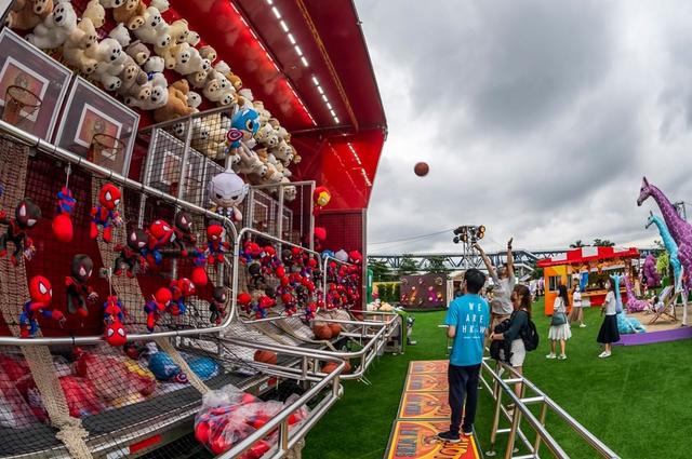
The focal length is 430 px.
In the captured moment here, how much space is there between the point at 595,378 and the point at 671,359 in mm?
1889

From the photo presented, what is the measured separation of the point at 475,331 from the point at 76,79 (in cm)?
395

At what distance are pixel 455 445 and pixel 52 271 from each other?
139 inches

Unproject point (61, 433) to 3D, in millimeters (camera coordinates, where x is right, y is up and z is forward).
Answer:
(-1046, -751, 1594)

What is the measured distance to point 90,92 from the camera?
3.52m

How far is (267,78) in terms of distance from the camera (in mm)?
6164

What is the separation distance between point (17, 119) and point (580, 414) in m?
6.09

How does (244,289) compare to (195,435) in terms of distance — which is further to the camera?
(244,289)

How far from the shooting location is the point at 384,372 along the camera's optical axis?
7.88 meters

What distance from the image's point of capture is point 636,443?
4148 millimetres

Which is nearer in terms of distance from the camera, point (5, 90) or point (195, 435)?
point (195, 435)

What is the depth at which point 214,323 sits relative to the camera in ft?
9.41

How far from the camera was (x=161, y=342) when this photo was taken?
8.02 feet

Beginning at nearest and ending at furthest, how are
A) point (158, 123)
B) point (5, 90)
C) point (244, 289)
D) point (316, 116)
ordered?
point (5, 90) → point (244, 289) → point (158, 123) → point (316, 116)

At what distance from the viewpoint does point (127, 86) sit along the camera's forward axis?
4.05 m

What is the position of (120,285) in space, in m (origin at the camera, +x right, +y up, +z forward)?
(-1.40, -0.35, 2.69)

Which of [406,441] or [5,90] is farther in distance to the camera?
[406,441]

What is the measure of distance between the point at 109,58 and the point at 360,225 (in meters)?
4.63

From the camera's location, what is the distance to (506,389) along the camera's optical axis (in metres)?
3.08

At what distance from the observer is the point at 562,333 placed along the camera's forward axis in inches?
326

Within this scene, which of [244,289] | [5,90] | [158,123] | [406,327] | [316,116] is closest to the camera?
[5,90]

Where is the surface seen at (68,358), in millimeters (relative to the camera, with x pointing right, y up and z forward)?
(-1564, -726, 2447)

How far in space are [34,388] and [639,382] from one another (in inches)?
283
